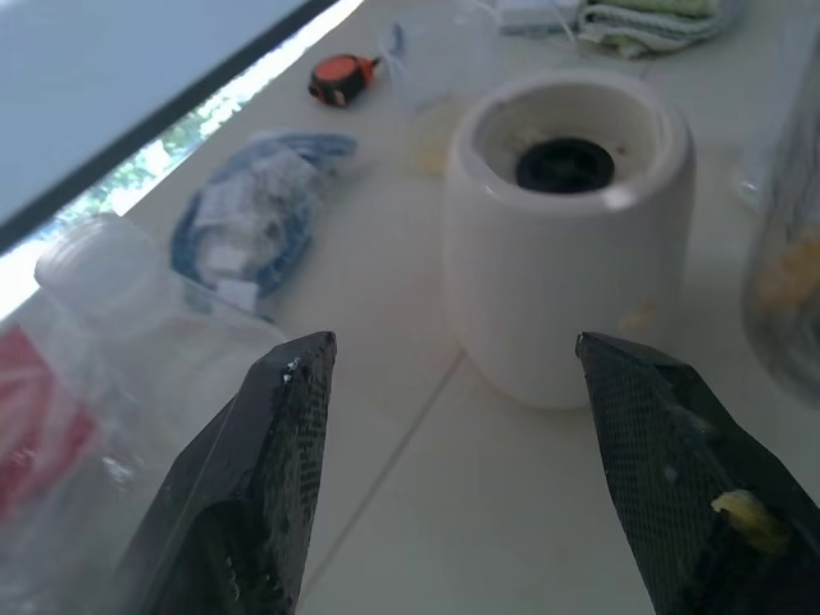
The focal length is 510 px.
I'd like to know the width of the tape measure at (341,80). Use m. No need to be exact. Somewhere near 0.06 meters.
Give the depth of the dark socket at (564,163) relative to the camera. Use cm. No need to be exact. 24 centimeters or so.
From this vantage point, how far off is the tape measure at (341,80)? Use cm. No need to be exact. Roughly 52 centimeters from the viewpoint.
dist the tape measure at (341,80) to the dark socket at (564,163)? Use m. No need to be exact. ~0.35 meters
